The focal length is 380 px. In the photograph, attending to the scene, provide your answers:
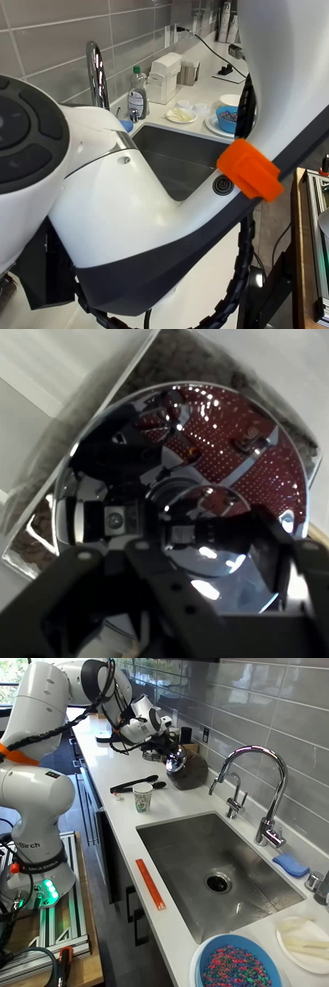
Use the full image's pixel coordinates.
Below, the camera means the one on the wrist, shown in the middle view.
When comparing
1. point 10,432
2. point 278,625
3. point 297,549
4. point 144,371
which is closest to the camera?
point 278,625

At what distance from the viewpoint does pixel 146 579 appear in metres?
0.10

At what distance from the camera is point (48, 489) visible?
0.643 ft

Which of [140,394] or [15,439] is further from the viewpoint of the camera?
[15,439]

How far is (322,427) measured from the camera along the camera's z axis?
12.19 inches

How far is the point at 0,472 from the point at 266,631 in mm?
287

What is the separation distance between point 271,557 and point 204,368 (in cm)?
11.3

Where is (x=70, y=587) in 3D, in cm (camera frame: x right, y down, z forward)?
(-2.6, 2.5, 10.1)

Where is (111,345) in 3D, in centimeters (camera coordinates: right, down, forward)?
(-4.3, -11.9, 30.1)

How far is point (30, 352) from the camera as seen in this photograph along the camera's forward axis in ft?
1.07

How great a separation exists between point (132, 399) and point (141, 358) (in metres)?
0.04

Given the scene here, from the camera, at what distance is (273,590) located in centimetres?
14.5

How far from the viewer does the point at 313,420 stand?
307 millimetres

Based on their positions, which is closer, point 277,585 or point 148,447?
point 277,585

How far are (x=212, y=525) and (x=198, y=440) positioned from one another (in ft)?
0.13

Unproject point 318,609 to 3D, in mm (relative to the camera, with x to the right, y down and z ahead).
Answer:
(35, 27, 92)

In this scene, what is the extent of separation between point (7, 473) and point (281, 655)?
294 millimetres

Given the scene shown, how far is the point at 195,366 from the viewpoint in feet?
0.67

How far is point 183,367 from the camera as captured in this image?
0.666 ft

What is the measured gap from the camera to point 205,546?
176 millimetres

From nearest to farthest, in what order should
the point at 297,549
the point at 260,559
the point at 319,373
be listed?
the point at 297,549
the point at 260,559
the point at 319,373

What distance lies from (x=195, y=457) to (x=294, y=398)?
0.15 meters

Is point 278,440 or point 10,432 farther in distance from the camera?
point 10,432
